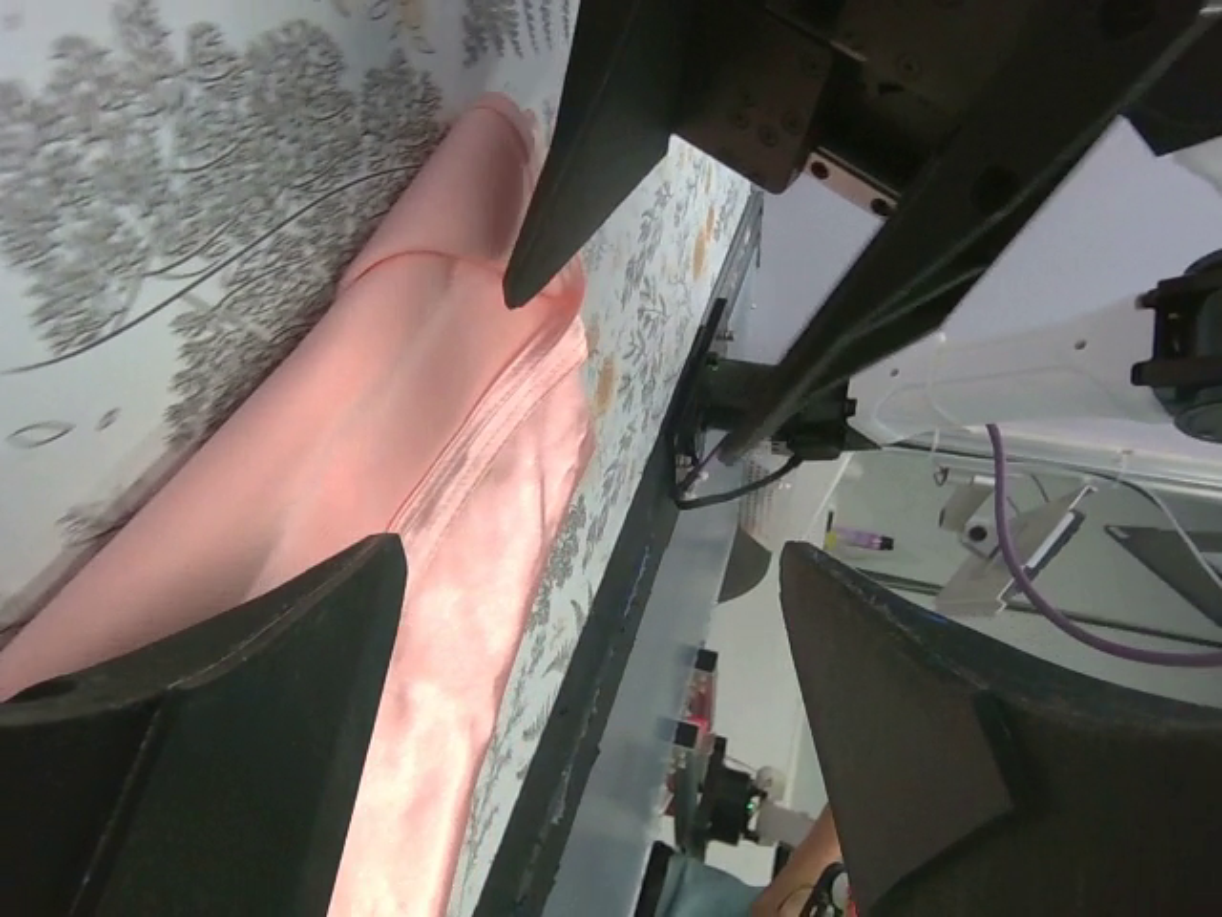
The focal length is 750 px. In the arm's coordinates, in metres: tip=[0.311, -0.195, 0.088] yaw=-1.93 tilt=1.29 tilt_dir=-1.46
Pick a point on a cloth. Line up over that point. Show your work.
Cloth: pixel (426, 419)
Where the gripper would land: (316, 507)
Gap right in the image ≈ 0.046 m
Gap up in the image ≈ 0.005 m
Image right, in the arm's axes = (cos(yaw), sin(yaw)) = (cos(-1.93), sin(-1.93)) = (-0.352, -0.936)
Image up, in the arm's axes = (-sin(yaw), cos(yaw)) = (0.936, -0.352)
Move = gap right × image right + gap up × image up = 0.046 × (-0.352, -0.936) + 0.005 × (0.936, -0.352) = (-0.012, -0.045) m
New position = tip + move = (0.311, -0.195) + (-0.012, -0.045) = (0.299, -0.240) m
Distance to move = √((-0.012)² + (-0.045)²) = 0.047 m
Lined up before the move (within 0.02 m)? 0.047 ≥ 0.02, so no
